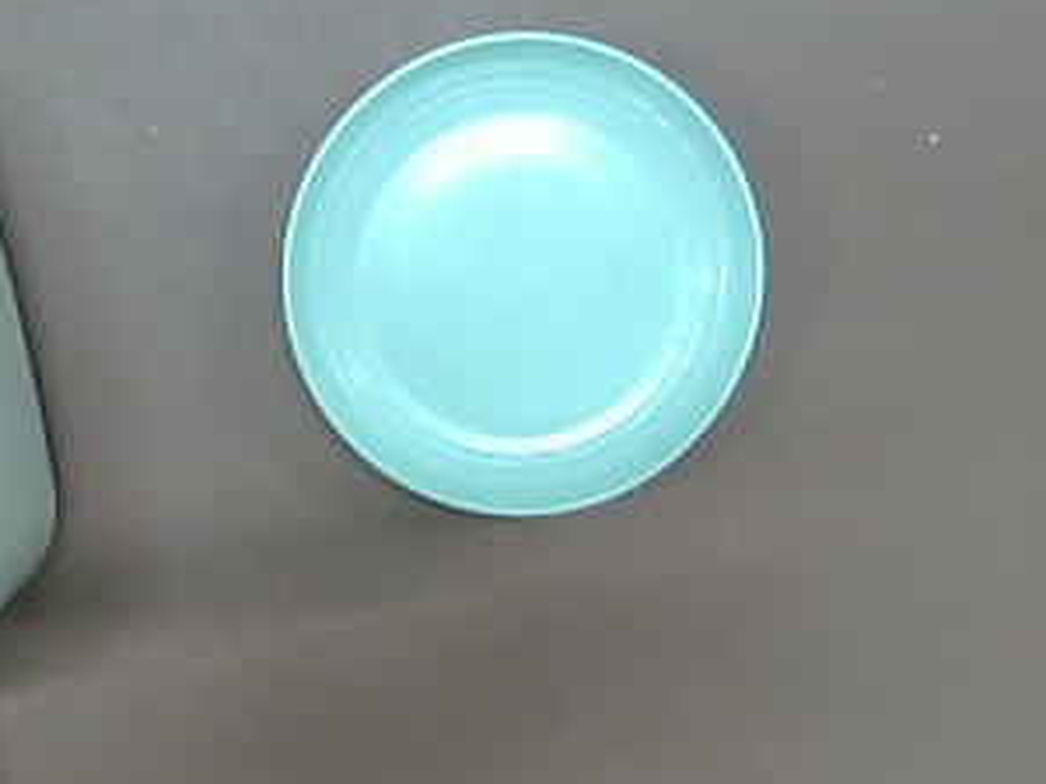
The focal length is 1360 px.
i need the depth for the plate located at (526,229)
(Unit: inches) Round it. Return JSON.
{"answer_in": 23}

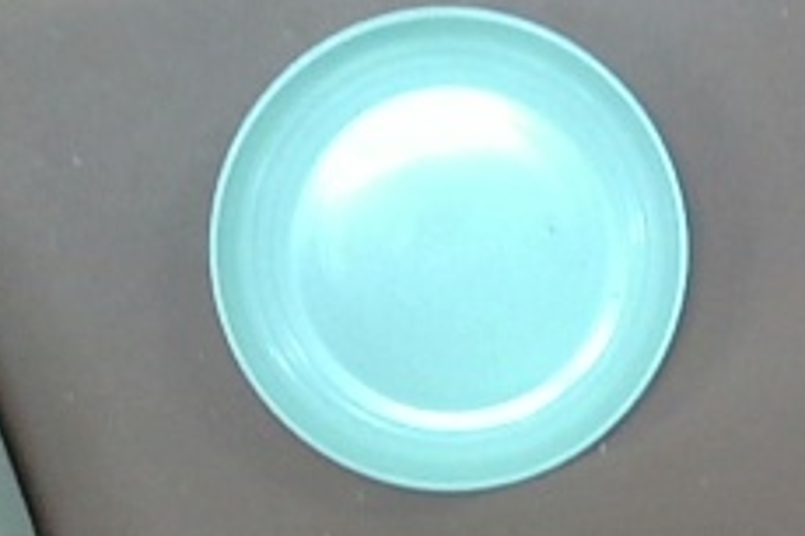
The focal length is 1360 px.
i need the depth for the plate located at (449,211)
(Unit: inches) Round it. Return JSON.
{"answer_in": 23}

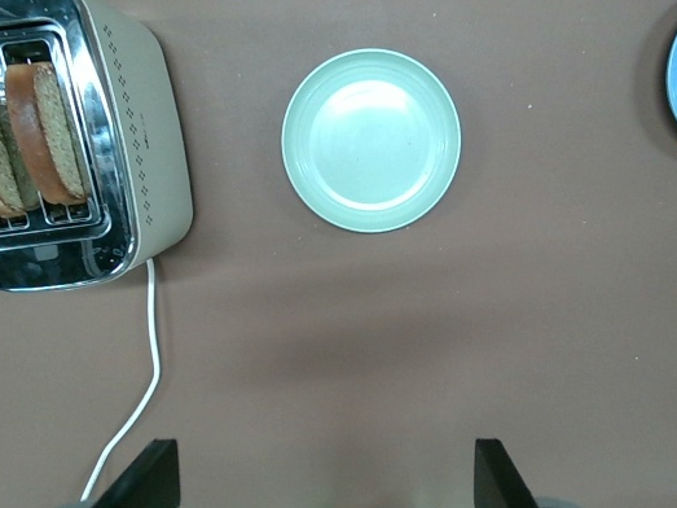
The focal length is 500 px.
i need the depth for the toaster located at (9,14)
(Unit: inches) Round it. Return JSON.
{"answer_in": 15}

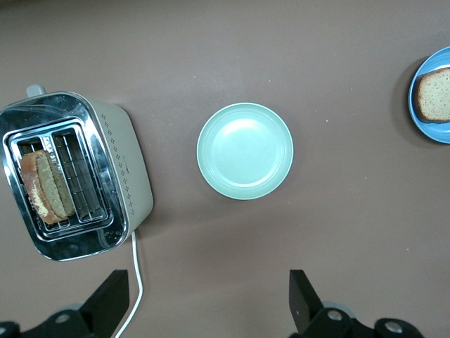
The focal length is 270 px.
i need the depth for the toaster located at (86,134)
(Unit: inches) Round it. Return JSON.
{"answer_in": 15}

